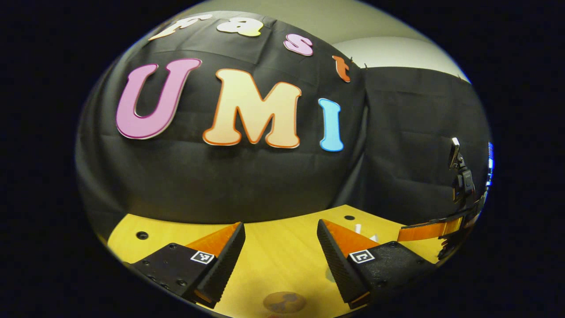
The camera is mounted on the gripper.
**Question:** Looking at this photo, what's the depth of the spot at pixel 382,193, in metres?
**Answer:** It's 0.684m away.

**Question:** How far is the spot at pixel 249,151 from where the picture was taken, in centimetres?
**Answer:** Depth: 45.0cm.

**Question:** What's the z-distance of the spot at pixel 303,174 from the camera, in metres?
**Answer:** It's 0.565m away.

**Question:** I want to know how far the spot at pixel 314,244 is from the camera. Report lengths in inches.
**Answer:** 14.6in from the camera.

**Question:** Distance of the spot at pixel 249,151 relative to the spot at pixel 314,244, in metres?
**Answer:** They're about 0.405m apart.

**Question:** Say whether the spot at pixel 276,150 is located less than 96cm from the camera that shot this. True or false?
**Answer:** true

